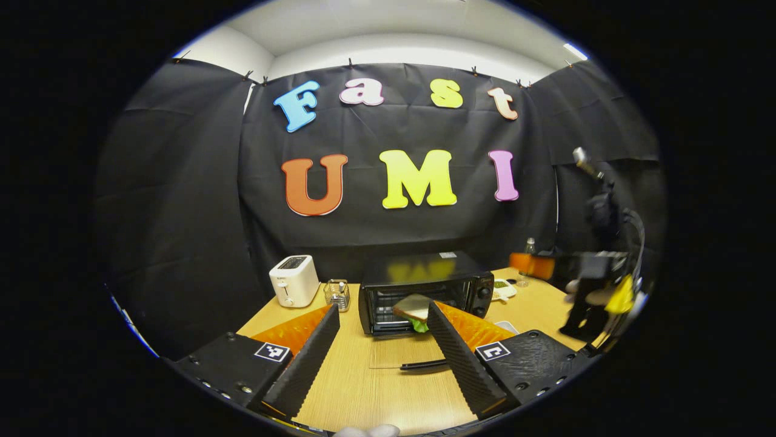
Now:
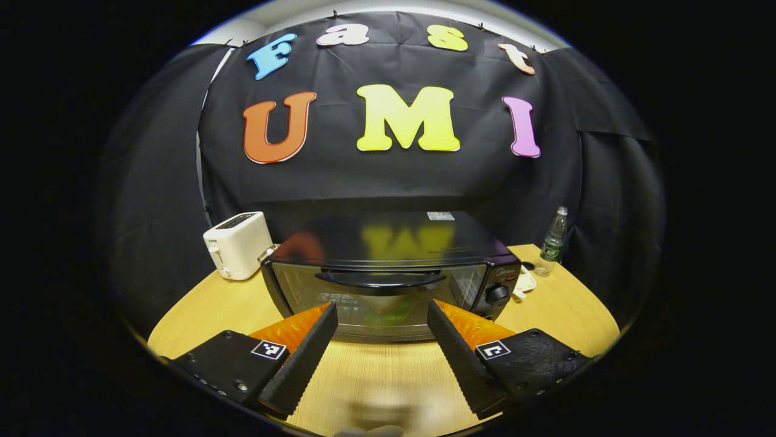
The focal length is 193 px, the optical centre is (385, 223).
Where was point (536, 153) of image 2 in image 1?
[514, 196]
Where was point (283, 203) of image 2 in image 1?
[326, 248]
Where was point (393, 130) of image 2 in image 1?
[408, 191]
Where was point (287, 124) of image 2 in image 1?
[325, 184]
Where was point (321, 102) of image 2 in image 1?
[351, 165]
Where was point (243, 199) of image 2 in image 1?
[287, 244]
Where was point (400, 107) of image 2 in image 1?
[412, 171]
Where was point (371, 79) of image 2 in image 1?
[389, 144]
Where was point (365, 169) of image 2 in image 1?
[389, 222]
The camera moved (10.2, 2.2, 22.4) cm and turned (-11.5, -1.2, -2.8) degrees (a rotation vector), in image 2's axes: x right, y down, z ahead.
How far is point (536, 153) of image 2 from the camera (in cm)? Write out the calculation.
In image 1: (514, 196)
Lens distortion: too large to triangulate
Depth ≈ 52.9 cm
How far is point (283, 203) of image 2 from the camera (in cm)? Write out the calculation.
In image 1: (326, 248)
Lens distortion: too large to triangulate
Depth ≈ 58.7 cm
